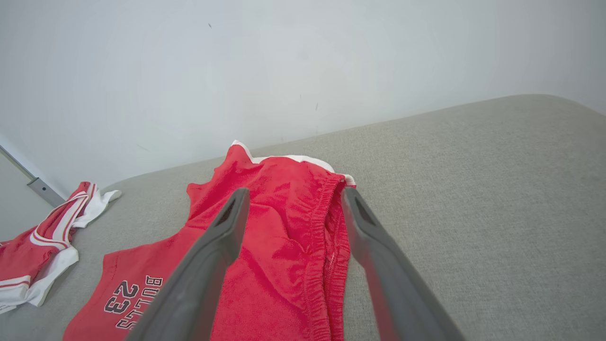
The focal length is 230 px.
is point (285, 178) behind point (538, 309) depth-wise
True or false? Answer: true
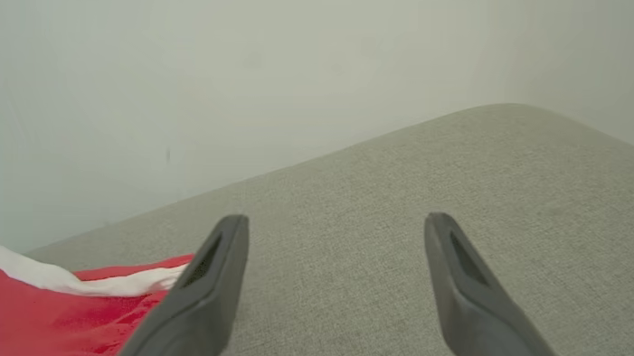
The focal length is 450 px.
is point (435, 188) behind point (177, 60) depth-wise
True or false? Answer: false
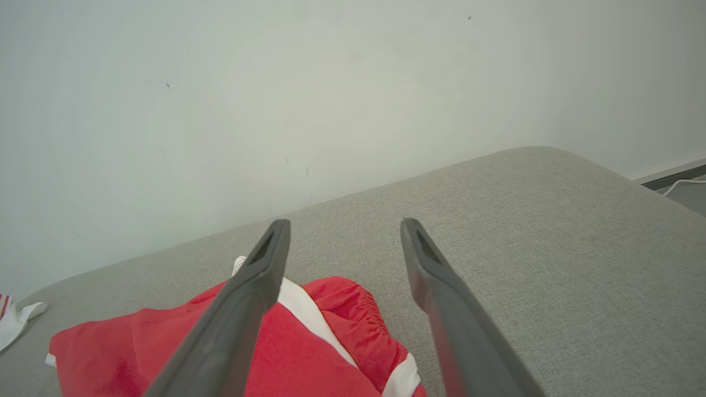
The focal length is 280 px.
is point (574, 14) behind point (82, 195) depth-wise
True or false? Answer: false
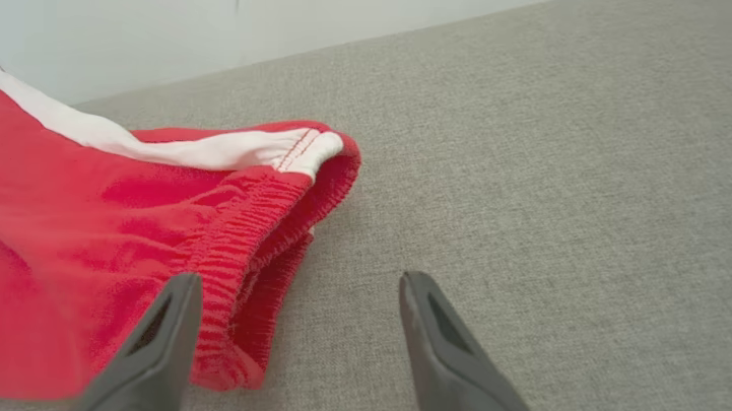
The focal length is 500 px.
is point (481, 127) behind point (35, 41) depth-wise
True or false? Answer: false
